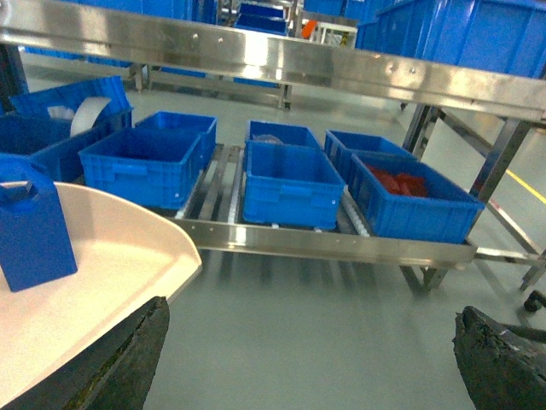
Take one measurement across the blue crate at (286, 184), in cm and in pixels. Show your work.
Actual size ≈ 31.0 cm
Edges: (246, 181), (342, 190)
Size in the image = √((342 - 246)² + (190 - 181)²) = 96 px
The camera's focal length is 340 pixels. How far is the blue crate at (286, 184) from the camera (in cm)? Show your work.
Depth = focal length × actual size / size in the image = 340 × 31.0 / 96 = 109.8 cm
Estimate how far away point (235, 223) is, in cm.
116.0
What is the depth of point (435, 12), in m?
0.815
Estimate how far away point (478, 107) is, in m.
0.920
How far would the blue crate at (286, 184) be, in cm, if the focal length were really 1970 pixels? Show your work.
Depth = focal length × actual size / size in the image = 1970 × 31.0 / 96 = 636.1 cm
